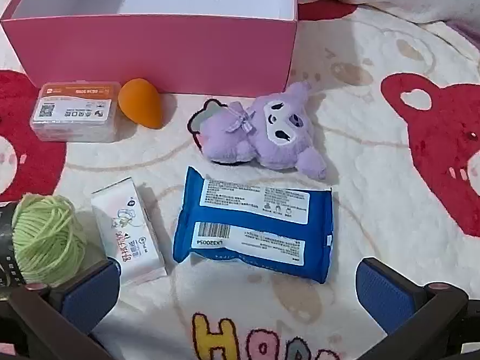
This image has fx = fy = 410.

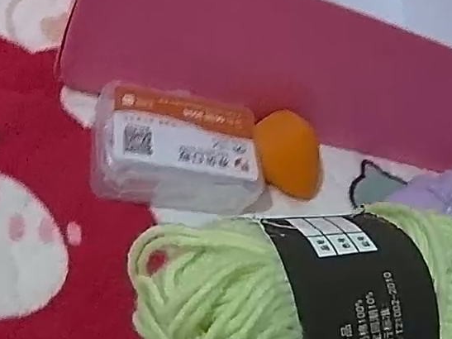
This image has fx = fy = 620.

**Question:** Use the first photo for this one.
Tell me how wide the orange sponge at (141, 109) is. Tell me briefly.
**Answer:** 1.7 inches, roughly.

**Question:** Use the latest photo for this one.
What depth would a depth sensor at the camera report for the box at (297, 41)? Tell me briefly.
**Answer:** Somewhere near 12.3 inches.

